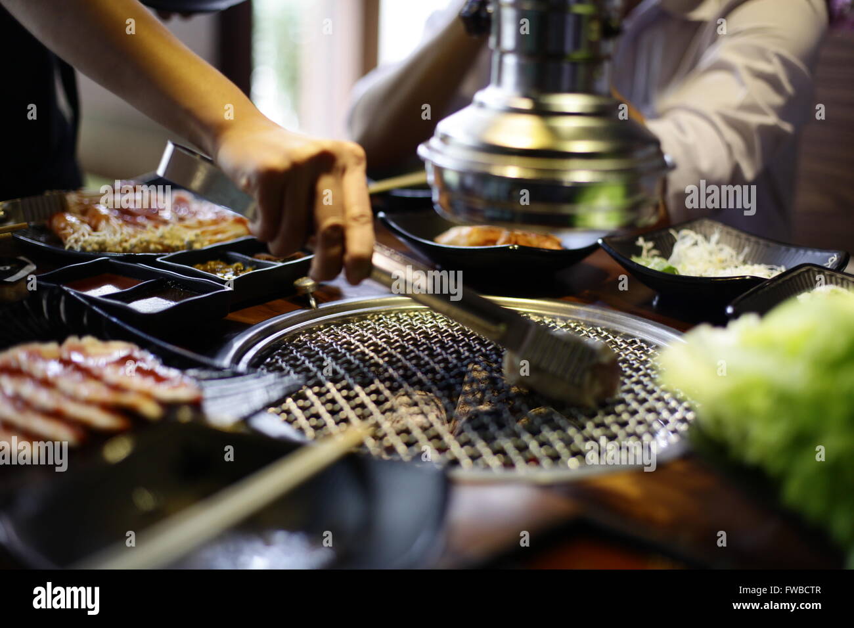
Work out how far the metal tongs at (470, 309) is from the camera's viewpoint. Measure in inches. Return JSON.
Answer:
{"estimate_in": 27.6}
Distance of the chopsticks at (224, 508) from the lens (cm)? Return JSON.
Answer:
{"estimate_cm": 53.9}
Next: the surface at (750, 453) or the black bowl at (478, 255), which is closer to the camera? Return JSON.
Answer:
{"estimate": "surface at (750, 453)"}
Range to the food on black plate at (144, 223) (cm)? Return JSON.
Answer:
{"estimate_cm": 95.2}
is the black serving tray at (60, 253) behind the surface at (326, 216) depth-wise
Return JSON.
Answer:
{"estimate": true}
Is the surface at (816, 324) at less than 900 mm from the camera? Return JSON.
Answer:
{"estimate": true}
